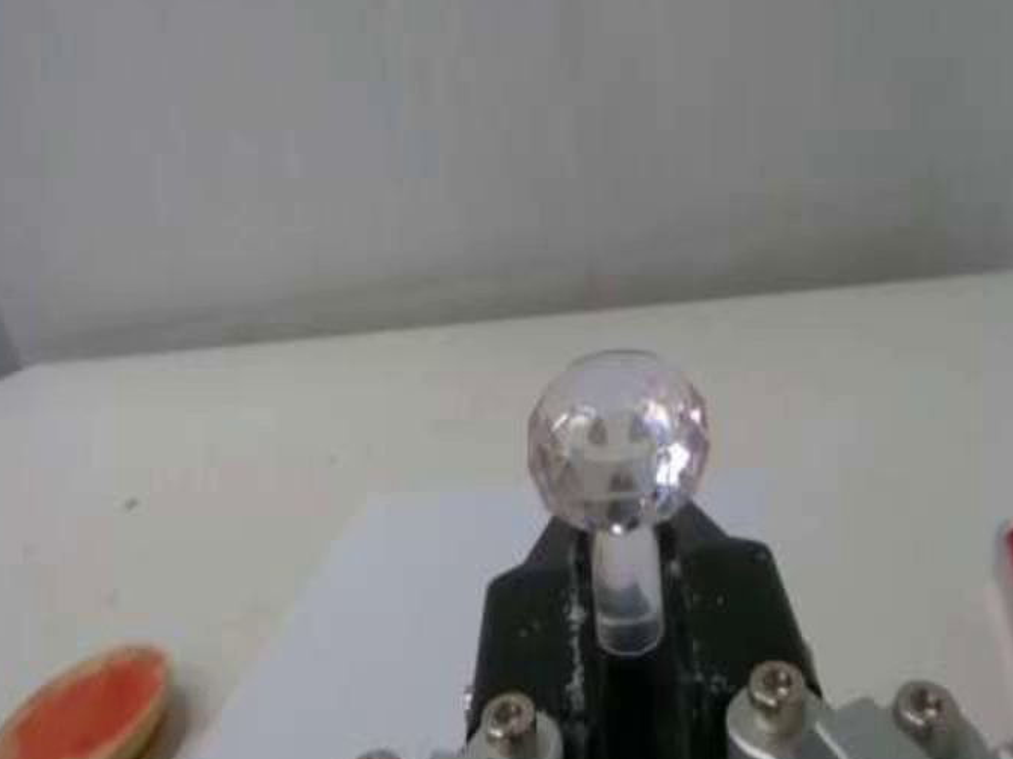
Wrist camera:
1. Does the round faceted knob measure wider than 1 cm across? (yes/no)
yes
2. So how far away from us is the round faceted knob in this picture in cm? Leave out the unit.
10.7
